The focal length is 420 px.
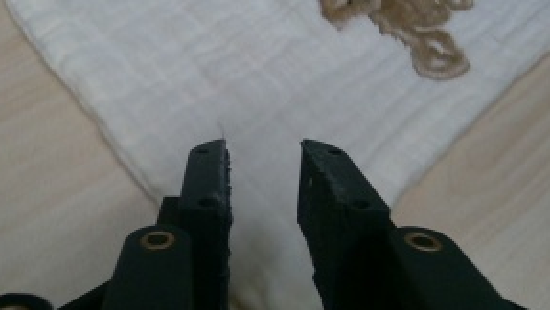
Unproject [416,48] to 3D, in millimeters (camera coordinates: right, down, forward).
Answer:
(60, -46, 186)

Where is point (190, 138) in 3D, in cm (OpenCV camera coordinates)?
(-3.1, -0.6, 14.7)

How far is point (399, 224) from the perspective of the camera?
0.475 feet

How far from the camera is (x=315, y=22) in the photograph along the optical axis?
185 millimetres

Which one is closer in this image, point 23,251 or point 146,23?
point 23,251

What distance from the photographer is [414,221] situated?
5.77 inches

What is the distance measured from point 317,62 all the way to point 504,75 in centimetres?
8.1

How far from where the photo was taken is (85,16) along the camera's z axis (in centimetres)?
16.7

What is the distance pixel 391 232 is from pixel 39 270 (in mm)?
102

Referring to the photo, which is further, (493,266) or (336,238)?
(493,266)

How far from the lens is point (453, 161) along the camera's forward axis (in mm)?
161

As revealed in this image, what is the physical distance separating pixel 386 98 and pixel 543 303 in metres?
0.085

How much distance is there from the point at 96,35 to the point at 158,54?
0.027 metres

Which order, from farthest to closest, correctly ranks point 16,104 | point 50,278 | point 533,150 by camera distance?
point 533,150, point 16,104, point 50,278

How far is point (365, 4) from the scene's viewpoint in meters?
0.195

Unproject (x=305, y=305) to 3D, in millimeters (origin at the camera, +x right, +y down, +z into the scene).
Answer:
(9, 45, 127)

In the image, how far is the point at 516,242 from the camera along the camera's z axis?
0.149 meters

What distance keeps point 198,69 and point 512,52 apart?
13.9 cm

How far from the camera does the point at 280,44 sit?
0.175 metres

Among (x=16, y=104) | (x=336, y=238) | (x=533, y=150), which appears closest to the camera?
(x=336, y=238)

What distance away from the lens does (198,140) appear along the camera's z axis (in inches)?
5.81

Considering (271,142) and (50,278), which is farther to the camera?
(271,142)

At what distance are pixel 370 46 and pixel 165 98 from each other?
0.296 ft
